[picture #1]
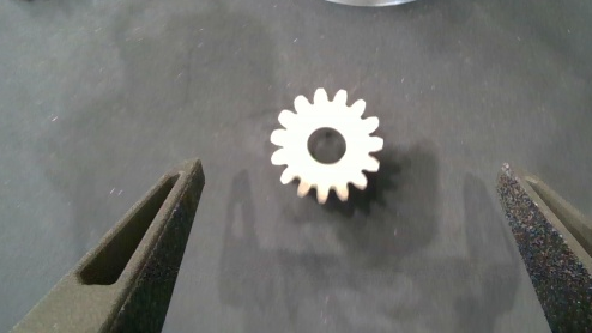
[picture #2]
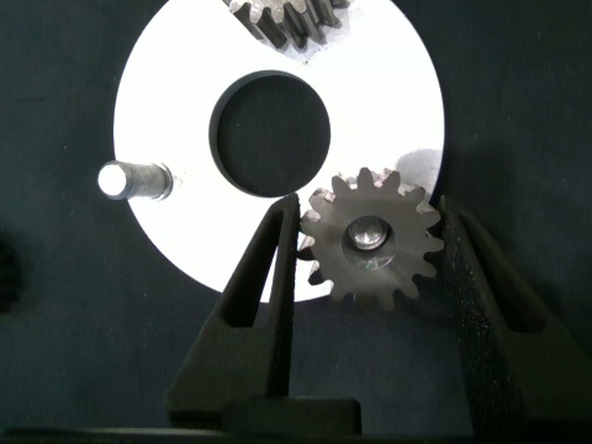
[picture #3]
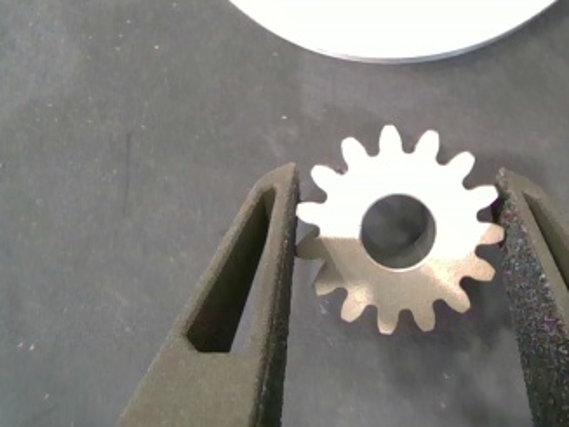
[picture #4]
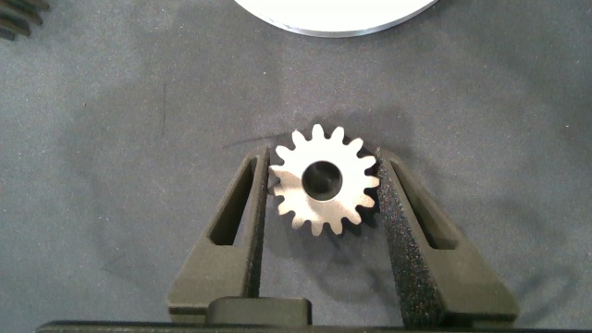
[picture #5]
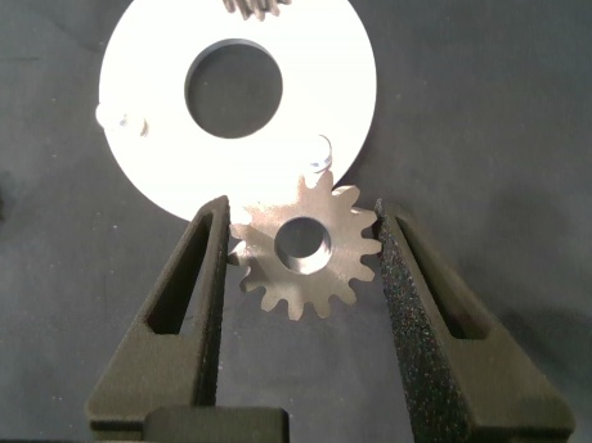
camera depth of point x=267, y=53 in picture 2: 160 mm
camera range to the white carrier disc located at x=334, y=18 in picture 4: 122 mm
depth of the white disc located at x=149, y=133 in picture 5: 205 mm
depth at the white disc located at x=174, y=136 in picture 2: 172 mm
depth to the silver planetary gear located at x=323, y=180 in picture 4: 127 mm
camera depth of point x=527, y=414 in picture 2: 61 mm
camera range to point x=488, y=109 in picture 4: 129 mm
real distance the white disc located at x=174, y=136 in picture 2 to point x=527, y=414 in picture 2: 156 mm
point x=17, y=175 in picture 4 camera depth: 145 mm
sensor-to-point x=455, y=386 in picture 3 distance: 157 mm
